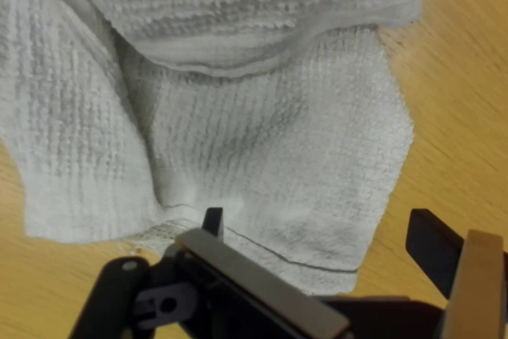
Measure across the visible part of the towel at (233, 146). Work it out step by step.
Actual size ≈ 21.0 cm
Endpoints: (5, 146), (408, 146)
Size in pixels = 408 - 5 = 403 px
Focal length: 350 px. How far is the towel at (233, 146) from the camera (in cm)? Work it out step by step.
Depth = focal length * actual size / size in pixels = 350 * 21.0 / 403 = 18.2 cm
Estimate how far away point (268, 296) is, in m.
0.085
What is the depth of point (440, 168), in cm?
21.9
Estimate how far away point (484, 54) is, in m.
0.193
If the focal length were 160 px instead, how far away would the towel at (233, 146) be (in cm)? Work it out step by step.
Depth = focal length * actual size / size in pixels = 160 * 21.0 / 403 = 8.3 cm
